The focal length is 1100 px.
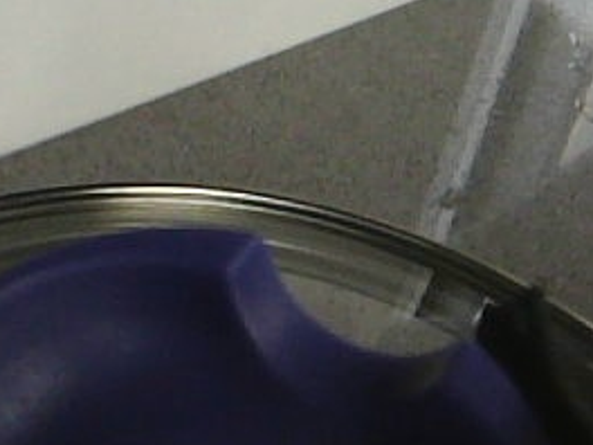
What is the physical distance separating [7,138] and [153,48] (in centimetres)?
8.8

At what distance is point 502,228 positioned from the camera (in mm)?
549

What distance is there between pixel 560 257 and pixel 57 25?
258mm

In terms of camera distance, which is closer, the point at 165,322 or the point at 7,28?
the point at 165,322

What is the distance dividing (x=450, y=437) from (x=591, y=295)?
43.7cm

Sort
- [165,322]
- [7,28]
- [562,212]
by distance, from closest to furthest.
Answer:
[165,322] < [7,28] < [562,212]

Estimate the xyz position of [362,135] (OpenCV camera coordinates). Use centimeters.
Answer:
(3.5, -4.5, 58.3)

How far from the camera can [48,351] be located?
101 mm

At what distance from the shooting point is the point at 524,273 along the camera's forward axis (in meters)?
0.525

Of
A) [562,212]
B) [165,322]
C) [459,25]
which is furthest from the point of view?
[459,25]

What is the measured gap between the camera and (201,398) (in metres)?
0.104

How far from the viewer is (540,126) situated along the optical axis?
63.0 centimetres

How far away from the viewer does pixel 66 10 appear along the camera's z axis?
468mm

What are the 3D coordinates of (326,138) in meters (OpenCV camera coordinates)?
(0.016, -0.043, 0.574)

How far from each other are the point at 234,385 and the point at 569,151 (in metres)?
0.536

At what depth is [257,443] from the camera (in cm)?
10.4

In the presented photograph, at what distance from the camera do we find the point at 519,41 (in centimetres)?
70.2

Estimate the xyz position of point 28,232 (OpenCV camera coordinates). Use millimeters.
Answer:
(-41, 2, 169)

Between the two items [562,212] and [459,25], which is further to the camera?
[459,25]

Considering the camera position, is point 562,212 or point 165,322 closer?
point 165,322

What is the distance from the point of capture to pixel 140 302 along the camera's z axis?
10.4cm

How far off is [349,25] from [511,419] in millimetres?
584

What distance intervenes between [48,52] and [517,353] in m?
0.400
